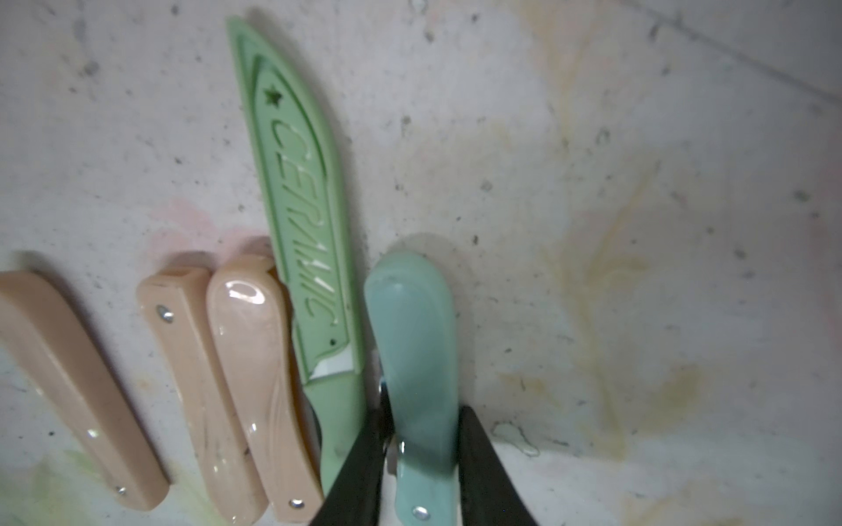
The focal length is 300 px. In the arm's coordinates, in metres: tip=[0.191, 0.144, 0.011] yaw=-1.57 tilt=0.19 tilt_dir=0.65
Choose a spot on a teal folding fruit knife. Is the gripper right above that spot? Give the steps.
Teal folding fruit knife: pixel (413, 327)
Spot straight below the gripper: (418, 426)
Error right in the picture: about -0.001 m
Error up in the picture: about 0.039 m
Picture right, in the arm's axes = (cos(yaw), sin(yaw)) = (cos(-1.57), sin(-1.57)) = (0.001, -1.000)
Picture up, in the arm's axes = (-sin(yaw), cos(yaw)) = (1.000, 0.001)
Move = error right * picture right + error up * picture up = -0.001 * (0.001, -1.000) + 0.039 * (1.000, 0.001) = (0.039, 0.001) m
New position = tip + move = (0.191, 0.144) + (0.039, 0.001) = (0.230, 0.145) m
Length of the move = sqrt(0.039^2 + 0.001^2) = 0.039 m
Lined up (within 0.02 m)? 0.039 >= 0.02, so no
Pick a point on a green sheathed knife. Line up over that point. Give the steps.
Green sheathed knife: pixel (301, 204)
Spot straight below the gripper: (418, 426)
Error right in the picture: about -0.029 m
Error up in the picture: about 0.067 m
Picture right, in the arm's axes = (cos(yaw), sin(yaw)) = (cos(-1.57), sin(-1.57)) = (0.001, -1.000)
Picture up, in the arm's axes = (-sin(yaw), cos(yaw)) = (1.000, 0.001)
Move = error right * picture right + error up * picture up = -0.029 * (0.001, -1.000) + 0.067 * (1.000, 0.001) = (0.067, 0.029) m
New position = tip + move = (0.191, 0.144) + (0.067, 0.029) = (0.258, 0.173) m
Length of the move = sqrt(0.067^2 + 0.029^2) = 0.073 m
Lined up before the move (within 0.02 m)? 0.073 >= 0.02, so no
